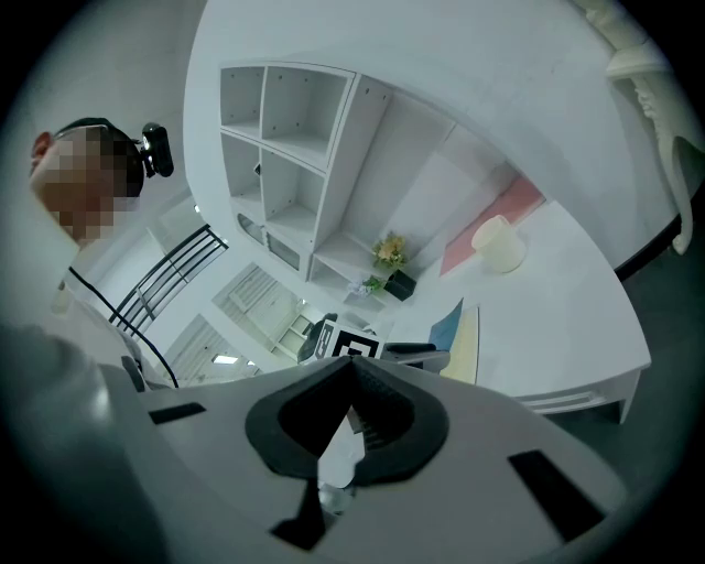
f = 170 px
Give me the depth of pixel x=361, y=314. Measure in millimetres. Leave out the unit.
1022
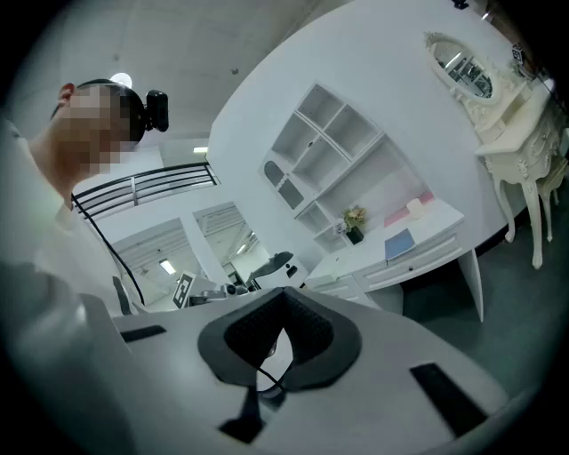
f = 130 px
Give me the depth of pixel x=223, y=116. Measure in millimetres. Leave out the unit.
1910
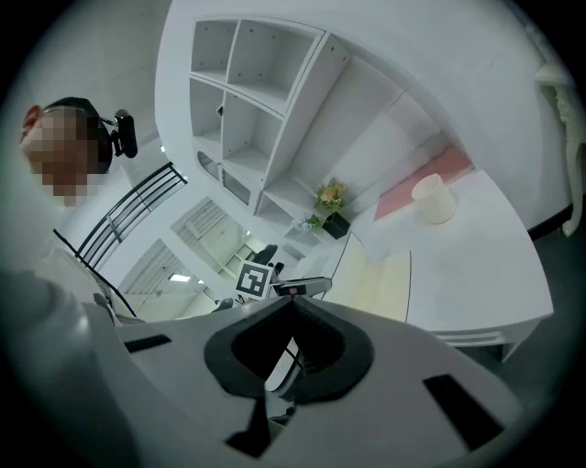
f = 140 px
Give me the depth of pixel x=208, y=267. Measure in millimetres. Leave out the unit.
1788
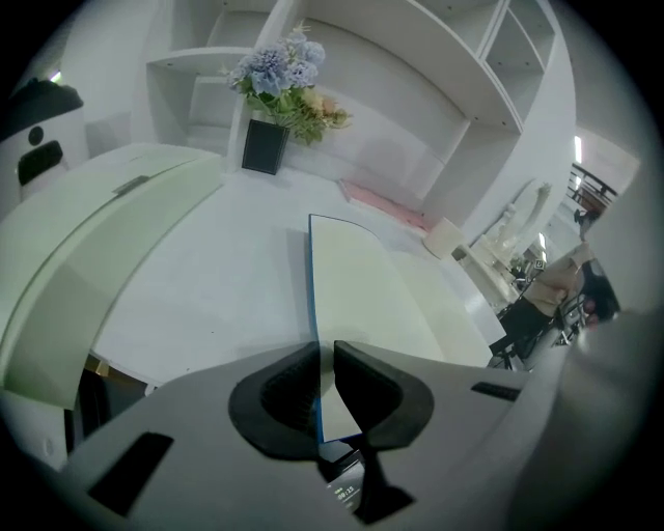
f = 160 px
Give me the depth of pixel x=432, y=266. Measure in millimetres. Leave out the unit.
312
